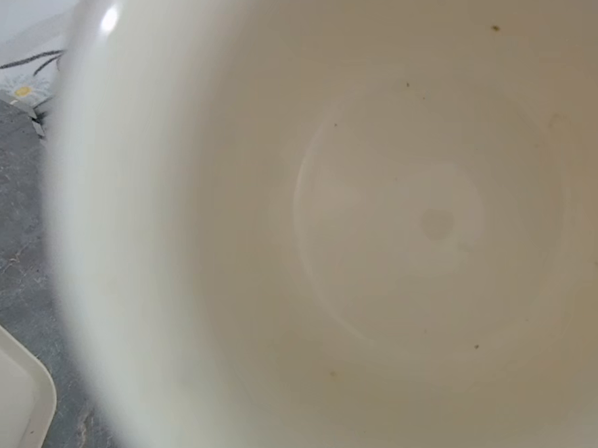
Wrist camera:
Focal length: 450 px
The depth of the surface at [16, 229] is 59 centimeters.
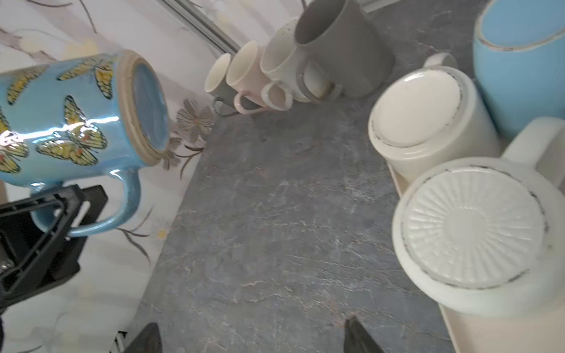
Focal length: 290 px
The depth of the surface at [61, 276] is 20 centimeters.
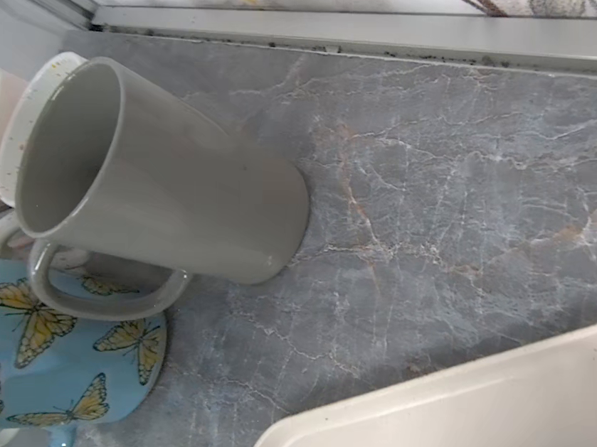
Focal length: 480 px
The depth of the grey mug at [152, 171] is 24 centimeters.
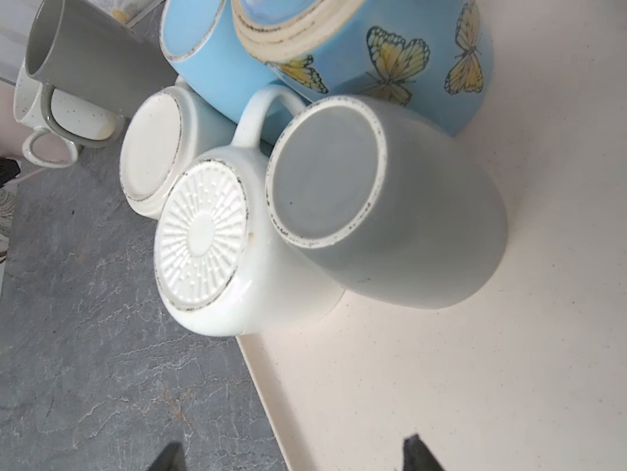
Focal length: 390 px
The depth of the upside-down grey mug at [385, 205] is 13 centimeters.
